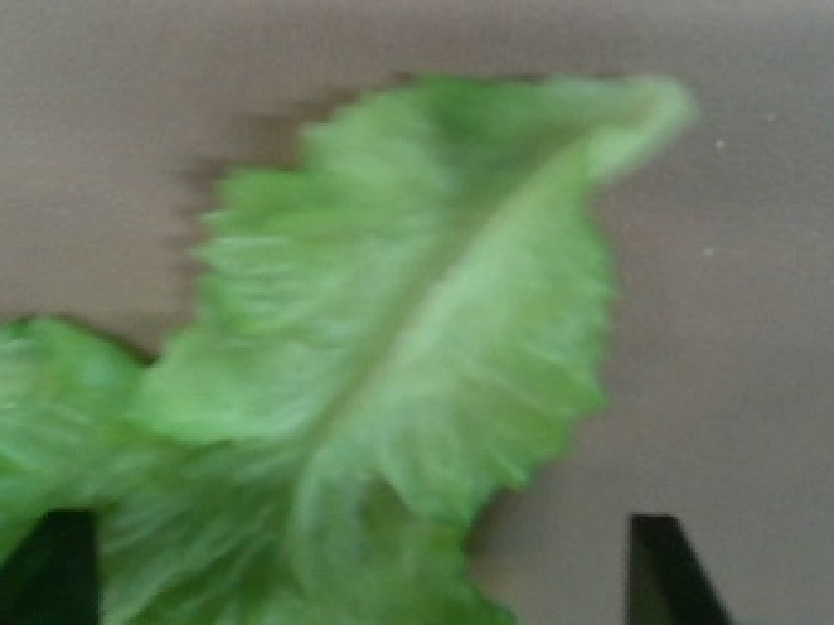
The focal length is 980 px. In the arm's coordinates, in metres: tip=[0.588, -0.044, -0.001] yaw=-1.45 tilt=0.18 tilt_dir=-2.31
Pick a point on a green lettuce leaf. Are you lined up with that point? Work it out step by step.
Green lettuce leaf: at (384, 333)
Going straight down, the gripper lands at: (373, 543)
Error right in the picture ≈ 0.003 m
Error up in the picture ≈ 0.041 m
Picture right, in the arm's axes = (cos(yaw), sin(yaw)) = (cos(-1.45), sin(-1.45)) = (0.121, -0.993)
Picture up, in the arm's axes = (-sin(yaw), cos(yaw)) = (0.993, 0.121)
Move = error right × picture right + error up × picture up = 0.003 × (0.121, -0.993) + 0.041 × (0.993, 0.121) = (0.041, 0.002) m
Goal = tip + move = (0.588, -0.044) + (0.041, 0.002) = (0.629, -0.042) m
Distance to move = √(0.041² + 0.002²) = 0.041 m
Lined up (within 0.02 m)? 0.041 ≥ 0.02, so no
